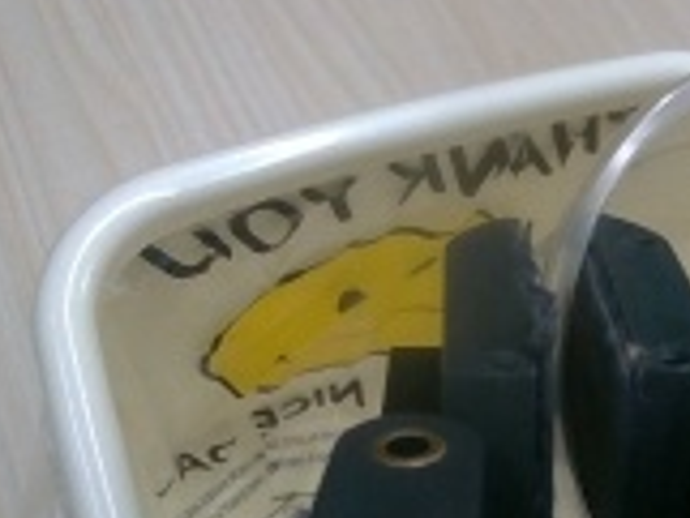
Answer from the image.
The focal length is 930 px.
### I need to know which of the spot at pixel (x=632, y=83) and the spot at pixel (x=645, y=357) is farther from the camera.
It would be the spot at pixel (x=632, y=83).

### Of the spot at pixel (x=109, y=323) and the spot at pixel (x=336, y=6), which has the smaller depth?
That would be the spot at pixel (x=109, y=323).

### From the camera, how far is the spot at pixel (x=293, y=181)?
Approximately 17.5 cm.

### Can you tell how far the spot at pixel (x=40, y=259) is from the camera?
Somewhere near 31.4 cm.

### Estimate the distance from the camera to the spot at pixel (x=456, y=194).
Its depth is about 20.5 cm.

